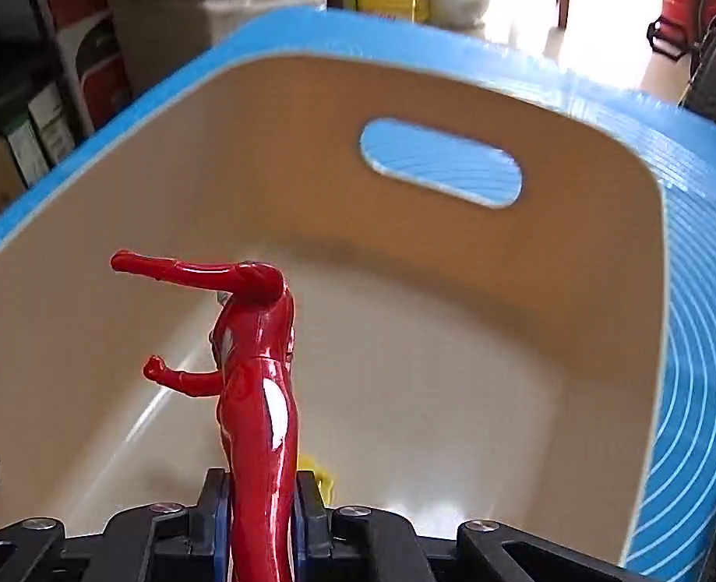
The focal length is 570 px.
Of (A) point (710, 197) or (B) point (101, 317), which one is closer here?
(B) point (101, 317)

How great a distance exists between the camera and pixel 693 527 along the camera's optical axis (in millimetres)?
232

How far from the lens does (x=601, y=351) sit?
0.23 metres

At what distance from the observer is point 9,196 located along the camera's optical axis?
0.91 metres

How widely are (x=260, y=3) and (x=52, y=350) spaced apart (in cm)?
95.2

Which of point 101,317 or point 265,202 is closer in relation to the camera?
point 101,317

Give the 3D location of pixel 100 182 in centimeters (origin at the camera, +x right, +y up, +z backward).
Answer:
(-9.9, 4.4, -21.0)

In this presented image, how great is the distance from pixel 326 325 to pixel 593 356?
0.447 feet

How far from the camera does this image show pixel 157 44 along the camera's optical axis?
98.2 cm

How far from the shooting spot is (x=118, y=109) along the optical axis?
3.747 feet

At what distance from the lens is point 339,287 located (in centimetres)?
32.0

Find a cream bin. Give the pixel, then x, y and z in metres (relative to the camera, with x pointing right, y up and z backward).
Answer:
(630, 305), at (0.104, -0.003, -0.204)

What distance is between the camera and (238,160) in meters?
0.28

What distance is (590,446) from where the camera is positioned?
0.620 feet

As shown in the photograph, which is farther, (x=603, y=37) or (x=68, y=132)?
(x=603, y=37)

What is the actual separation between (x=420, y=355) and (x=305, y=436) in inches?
2.85

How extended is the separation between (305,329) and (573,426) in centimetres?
14.3

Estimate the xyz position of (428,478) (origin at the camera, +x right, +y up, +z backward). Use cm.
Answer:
(3.2, -8.1, -24.6)
